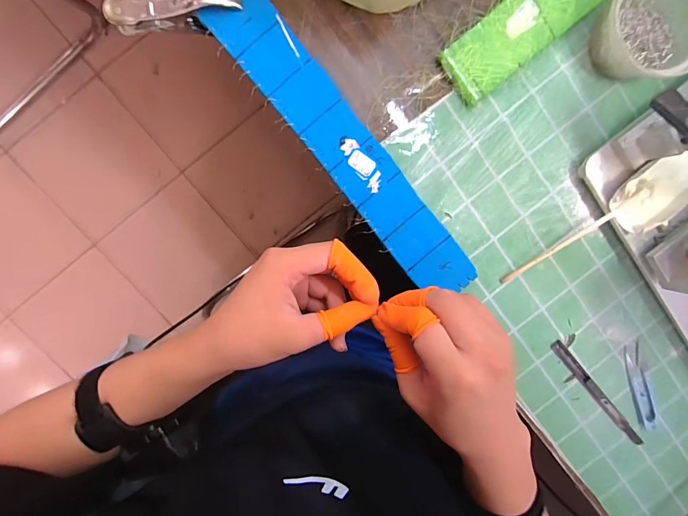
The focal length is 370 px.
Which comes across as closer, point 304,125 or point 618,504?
point 304,125

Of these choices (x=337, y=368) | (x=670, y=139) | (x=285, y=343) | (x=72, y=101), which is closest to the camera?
(x=285, y=343)

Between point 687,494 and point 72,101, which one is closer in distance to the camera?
point 687,494

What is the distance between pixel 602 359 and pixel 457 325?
0.263 meters

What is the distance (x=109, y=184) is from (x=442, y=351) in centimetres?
100.5

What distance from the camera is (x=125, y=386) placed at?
278mm

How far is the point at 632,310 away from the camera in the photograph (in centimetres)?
39.6

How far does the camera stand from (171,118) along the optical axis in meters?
0.940

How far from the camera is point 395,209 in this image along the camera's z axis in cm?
35.0

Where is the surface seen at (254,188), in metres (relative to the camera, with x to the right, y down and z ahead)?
(-0.237, -0.184, 0.971)

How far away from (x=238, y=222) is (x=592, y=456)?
86.6 cm

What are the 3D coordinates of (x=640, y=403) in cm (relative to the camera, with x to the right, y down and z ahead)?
(33.4, 16.4, 41.0)

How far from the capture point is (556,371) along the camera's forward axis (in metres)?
0.400

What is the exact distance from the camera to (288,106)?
33.1 cm

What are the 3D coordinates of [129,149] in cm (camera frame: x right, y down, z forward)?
(-54.9, -27.7, 94.4)

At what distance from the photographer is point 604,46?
33.9 centimetres

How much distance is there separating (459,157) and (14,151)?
3.598 feet

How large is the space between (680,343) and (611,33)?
0.328m

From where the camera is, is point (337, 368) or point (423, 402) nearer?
point (423, 402)

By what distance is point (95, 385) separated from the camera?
28.5cm

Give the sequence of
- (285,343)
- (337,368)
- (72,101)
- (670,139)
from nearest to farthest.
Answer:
(285,343)
(670,139)
(337,368)
(72,101)

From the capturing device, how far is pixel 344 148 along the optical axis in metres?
0.339

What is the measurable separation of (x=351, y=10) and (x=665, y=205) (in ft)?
1.148
